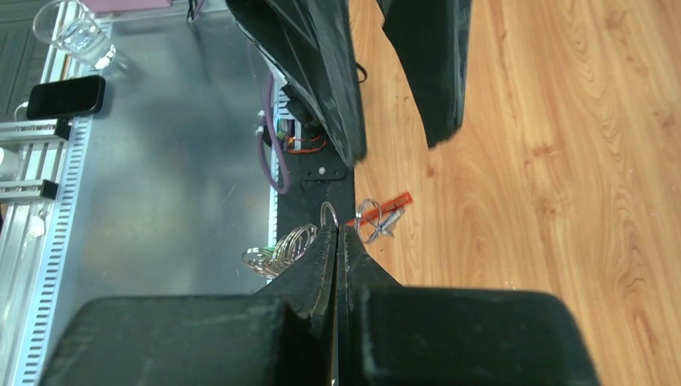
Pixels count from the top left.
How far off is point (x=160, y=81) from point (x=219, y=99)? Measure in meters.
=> 0.128 m
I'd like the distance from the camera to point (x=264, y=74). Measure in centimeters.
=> 60.4 cm
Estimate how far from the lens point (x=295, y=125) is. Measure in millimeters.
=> 569 mm
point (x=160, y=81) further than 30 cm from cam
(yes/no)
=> yes
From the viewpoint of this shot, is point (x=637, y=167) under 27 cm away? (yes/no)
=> no
